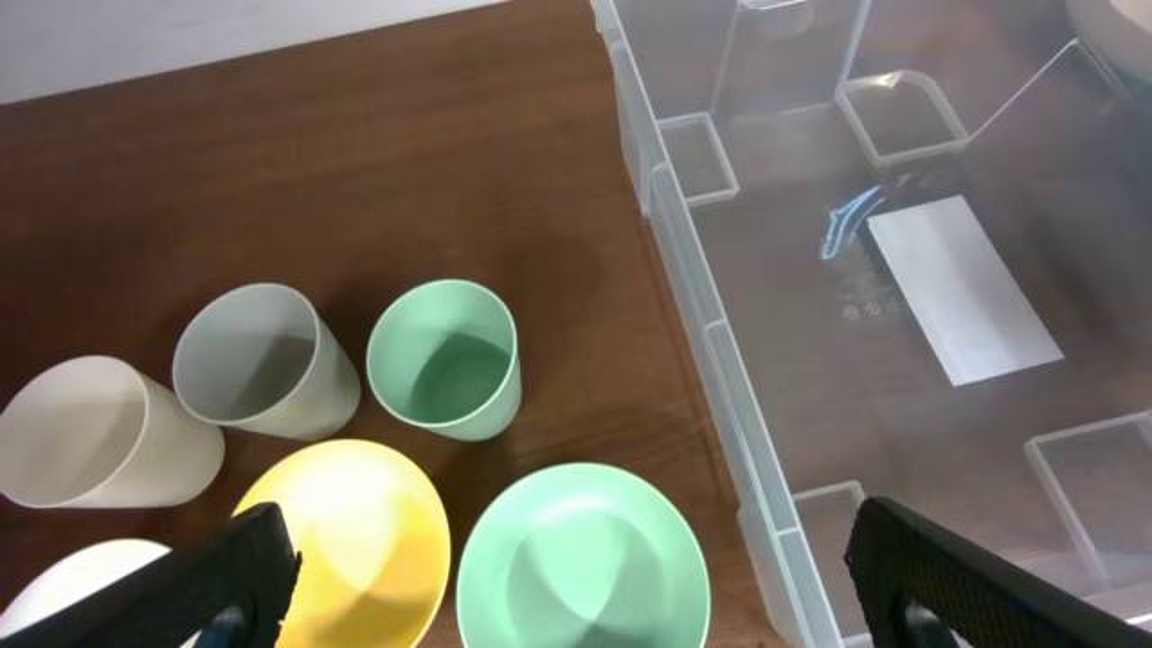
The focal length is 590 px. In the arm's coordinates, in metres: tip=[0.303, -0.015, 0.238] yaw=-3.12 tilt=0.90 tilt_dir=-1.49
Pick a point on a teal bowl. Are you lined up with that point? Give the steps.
Teal bowl: at (582, 564)
Spot straight below the gripper: (606, 580)
Gap right in the image ≈ -0.013 m
Gap up in the image ≈ 0.008 m
Image right, in the arm's axes = (cos(yaw), sin(yaw)) = (cos(-3.12), sin(-3.12)) = (-1.000, -0.022)
Image up, in the arm's axes = (-sin(yaw), cos(yaw)) = (0.022, -1.000)
Move = gap right × image right + gap up × image up = -0.013 × (-1.000, -0.022) + 0.008 × (0.022, -1.000) = (0.013, -0.008) m
Target = tip + move = (0.303, -0.015) + (0.013, -0.008) = (0.316, -0.023) m
Length of the move = √(0.013² + (-0.008)²) = 0.015 m
Lined up (within 0.02 m)? 0.015 < 0.02, so yes
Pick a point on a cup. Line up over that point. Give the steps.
Cup: at (441, 344)
Spot straight below the gripper: (606, 580)
Gap right in the image ≈ -0.096 m
Gap up in the image ≈ 0.129 m
Image right, in the arm's axes = (cos(yaw), sin(yaw)) = (cos(-3.12), sin(-3.12)) = (-1.000, -0.022)
Image up, in the arm's axes = (-sin(yaw), cos(yaw)) = (0.022, -1.000)
Move = gap right × image right + gap up × image up = -0.096 × (-1.000, -0.022) + 0.129 × (0.022, -1.000) = (0.099, -0.127) m
Target = tip + move = (0.303, -0.015) + (0.099, -0.127) = (0.402, -0.142) m
Length of the move = √(0.099² + (-0.127)²) = 0.161 m
Lined up already (within 0.02 m)? 0.161 ≥ 0.02, so no
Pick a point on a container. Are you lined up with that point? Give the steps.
Container: at (890, 146)
Spot straight below the gripper: (606, 580)
Gap right in the image ≈ 0.211 m
Gap up in the image ≈ 0.291 m
Image right, in the arm's axes = (cos(yaw), sin(yaw)) = (cos(-3.12), sin(-3.12)) = (-1.000, -0.022)
Image up, in the arm's axes = (-sin(yaw), cos(yaw)) = (0.022, -1.000)
Move = gap right × image right + gap up × image up = 0.211 × (-1.000, -0.022) + 0.291 × (0.022, -1.000) = (-0.205, -0.296) m
Target = tip + move = (0.303, -0.015) + (-0.205, -0.296) = (0.098, -0.311) m
Length of the move = √((-0.205)² + (-0.296)²) = 0.360 m
Lined up (within 0.02 m)? 0.360 ≥ 0.02, so no
